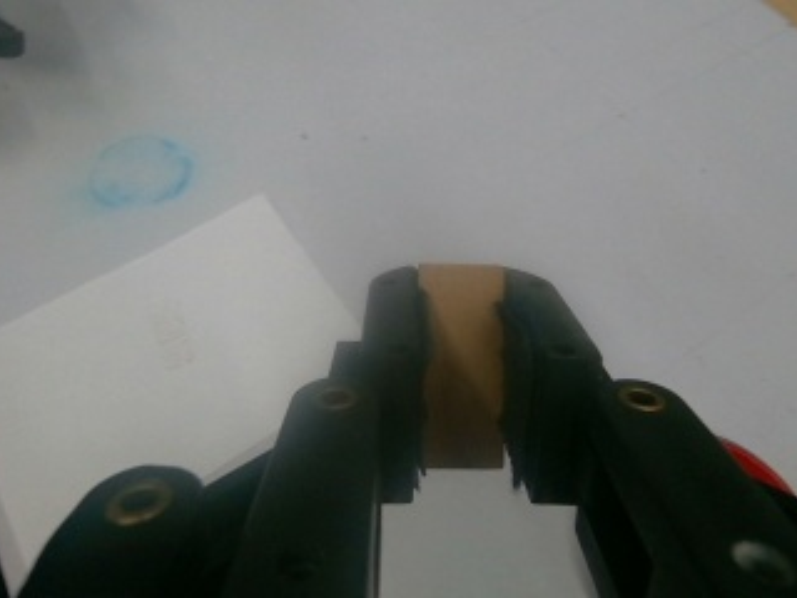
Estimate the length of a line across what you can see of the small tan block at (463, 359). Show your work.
Real size: about 3.7 cm
Edges: (463, 265), (463, 467)
Size in pixels = 467 - 265 = 202 px
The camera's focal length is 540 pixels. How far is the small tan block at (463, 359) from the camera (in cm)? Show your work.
Distance = focal length * real size / size in pixels = 540 * 3.7 / 202 = 9.9 cm
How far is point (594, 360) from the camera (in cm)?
7.7
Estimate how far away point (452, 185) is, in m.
0.27
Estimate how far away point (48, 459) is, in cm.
20.5
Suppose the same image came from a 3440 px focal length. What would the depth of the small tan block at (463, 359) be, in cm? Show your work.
Distance = focal length * real size / size in pixels = 3440 * 3.7 / 202 = 63.0 cm
